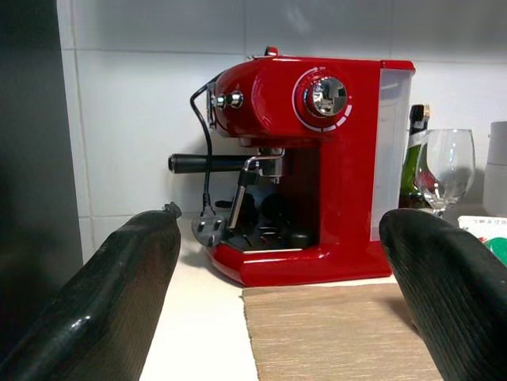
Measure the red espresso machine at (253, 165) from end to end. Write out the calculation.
Physical size ≈ 29.2 cm
Endpoints: (169, 157), (399, 181)
Size in pixels = √((399 - 169)² + (181 - 157)²) = 231 px
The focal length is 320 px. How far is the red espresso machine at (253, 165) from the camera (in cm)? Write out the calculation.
Depth = focal length × physical size / size in pixels = 320 × 29.2 / 231 = 40.5 cm
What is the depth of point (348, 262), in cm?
38.2
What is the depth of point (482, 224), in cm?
26.4
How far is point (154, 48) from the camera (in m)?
0.500
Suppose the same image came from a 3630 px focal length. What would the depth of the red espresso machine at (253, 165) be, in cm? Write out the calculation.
Depth = focal length × physical size / size in pixels = 3630 × 29.2 / 231 = 458.9 cm
